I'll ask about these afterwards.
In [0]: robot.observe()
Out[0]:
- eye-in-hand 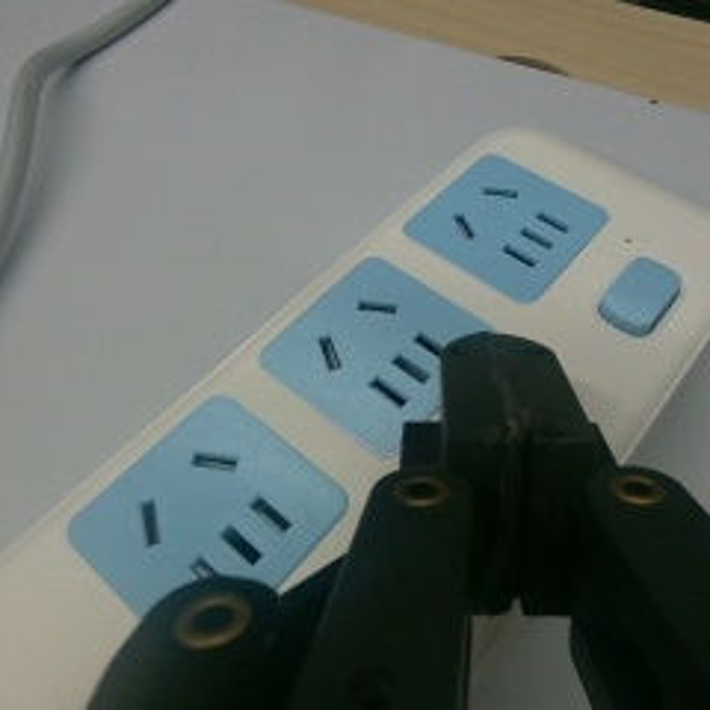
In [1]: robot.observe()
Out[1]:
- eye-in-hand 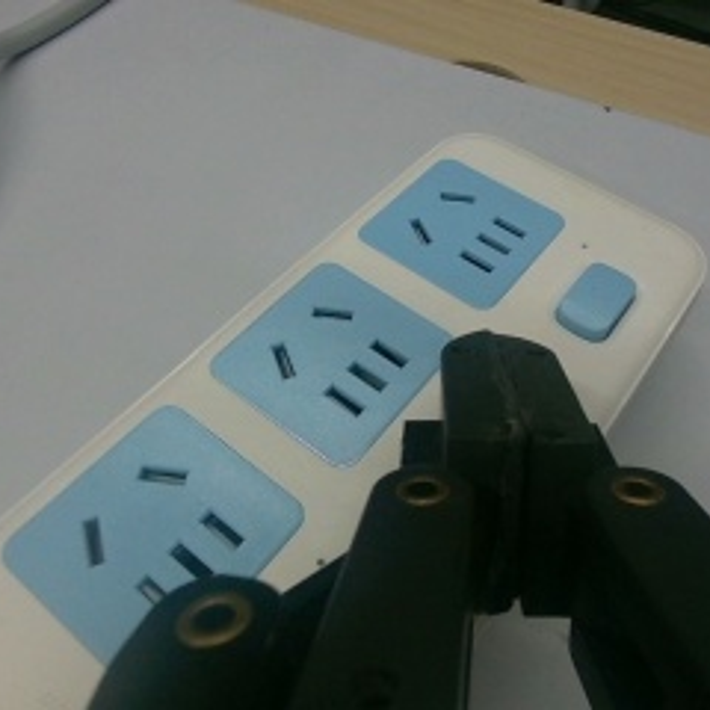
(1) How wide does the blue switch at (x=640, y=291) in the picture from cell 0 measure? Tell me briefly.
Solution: Just about 1.2 cm.
